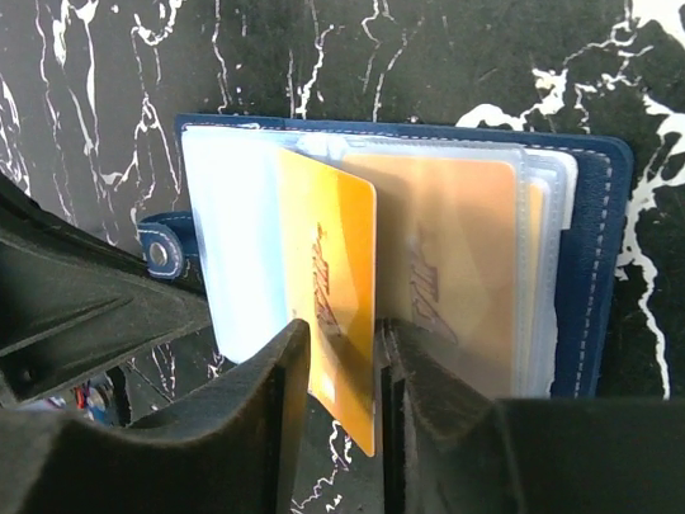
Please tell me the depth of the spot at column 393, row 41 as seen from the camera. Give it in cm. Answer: 12.8
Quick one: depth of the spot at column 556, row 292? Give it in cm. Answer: 11.4
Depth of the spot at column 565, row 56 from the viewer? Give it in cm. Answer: 10.3
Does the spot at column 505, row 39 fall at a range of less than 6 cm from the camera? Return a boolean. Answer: false
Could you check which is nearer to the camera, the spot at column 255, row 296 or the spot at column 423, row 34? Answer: spot at column 423, row 34
